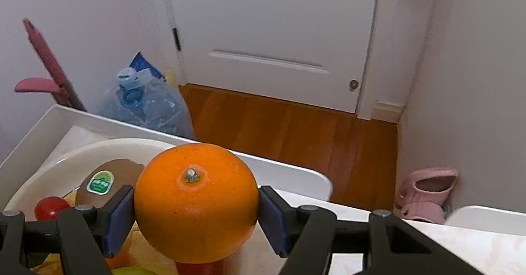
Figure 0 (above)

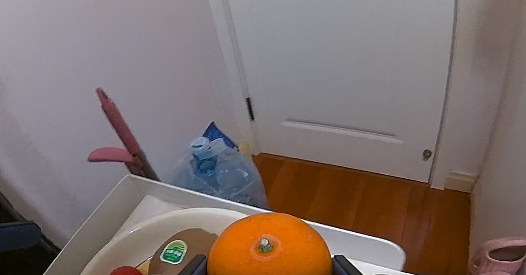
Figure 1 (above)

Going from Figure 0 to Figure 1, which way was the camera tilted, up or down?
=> up
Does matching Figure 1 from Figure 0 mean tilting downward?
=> no
